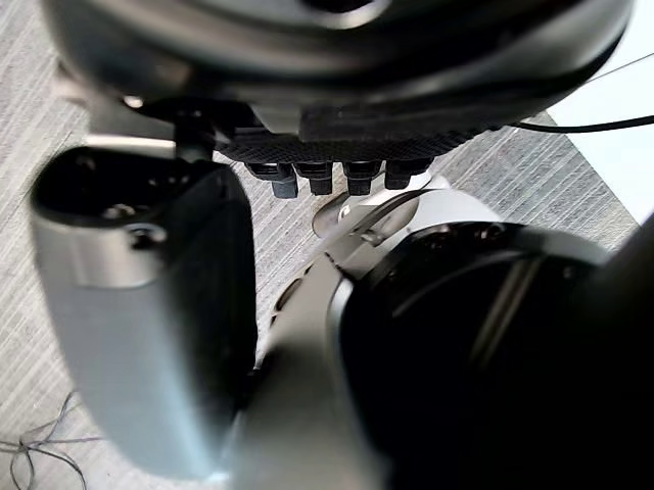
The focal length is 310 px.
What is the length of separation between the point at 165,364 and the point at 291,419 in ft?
0.08

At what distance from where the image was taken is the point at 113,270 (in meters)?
0.04

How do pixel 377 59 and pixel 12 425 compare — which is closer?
pixel 377 59

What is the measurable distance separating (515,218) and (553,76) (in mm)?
620

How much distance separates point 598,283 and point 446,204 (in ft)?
0.67

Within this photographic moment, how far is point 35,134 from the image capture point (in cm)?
55.4

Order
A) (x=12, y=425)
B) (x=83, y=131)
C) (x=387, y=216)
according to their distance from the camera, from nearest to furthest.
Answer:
(x=387, y=216)
(x=83, y=131)
(x=12, y=425)

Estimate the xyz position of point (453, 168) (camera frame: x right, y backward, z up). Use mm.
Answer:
(219, -564, 147)

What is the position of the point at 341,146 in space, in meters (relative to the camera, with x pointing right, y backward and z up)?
(0.002, -0.083, 0.028)

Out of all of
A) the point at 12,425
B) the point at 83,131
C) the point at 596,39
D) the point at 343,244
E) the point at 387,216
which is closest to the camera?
the point at 596,39

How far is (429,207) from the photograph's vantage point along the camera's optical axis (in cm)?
21.6

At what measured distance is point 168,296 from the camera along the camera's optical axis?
4.2cm

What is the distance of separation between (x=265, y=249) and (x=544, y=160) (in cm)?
54.0

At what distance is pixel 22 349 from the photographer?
2.112 feet

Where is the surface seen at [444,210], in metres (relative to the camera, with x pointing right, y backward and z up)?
(0.080, -0.222, 0.028)

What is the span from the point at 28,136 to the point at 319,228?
0.56 metres

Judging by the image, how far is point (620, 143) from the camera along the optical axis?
1.588 feet

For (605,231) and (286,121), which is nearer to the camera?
(286,121)

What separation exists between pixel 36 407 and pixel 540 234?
994mm

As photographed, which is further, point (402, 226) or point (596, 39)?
point (402, 226)

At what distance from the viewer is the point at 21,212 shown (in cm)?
58.4

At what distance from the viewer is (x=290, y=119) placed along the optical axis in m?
0.05

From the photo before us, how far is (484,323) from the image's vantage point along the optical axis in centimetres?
4.9
